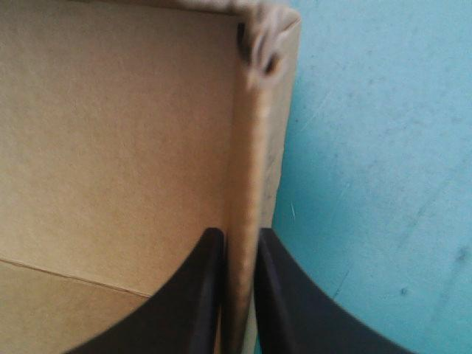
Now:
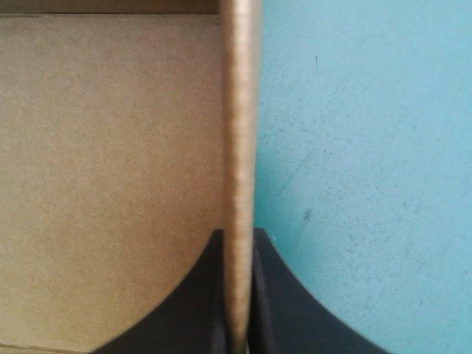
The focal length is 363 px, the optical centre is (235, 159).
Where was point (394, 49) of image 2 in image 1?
out of view
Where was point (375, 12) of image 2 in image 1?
out of view
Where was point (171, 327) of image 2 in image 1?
on the gripper
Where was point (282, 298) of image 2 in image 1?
on the gripper
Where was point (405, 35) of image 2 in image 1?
out of view
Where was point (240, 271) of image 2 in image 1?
moved
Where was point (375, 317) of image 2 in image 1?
out of view
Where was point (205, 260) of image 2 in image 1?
on the gripper
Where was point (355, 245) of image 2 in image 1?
out of view
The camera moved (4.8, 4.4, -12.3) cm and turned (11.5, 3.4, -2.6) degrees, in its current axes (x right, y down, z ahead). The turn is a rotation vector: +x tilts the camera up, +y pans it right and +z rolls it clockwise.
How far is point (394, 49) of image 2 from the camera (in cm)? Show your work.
In image 1: out of view, so can't triangulate
Estimated depth: about 32.9 cm
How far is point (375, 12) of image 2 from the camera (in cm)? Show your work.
In image 1: out of view, so can't triangulate
Estimated depth: about 33.6 cm
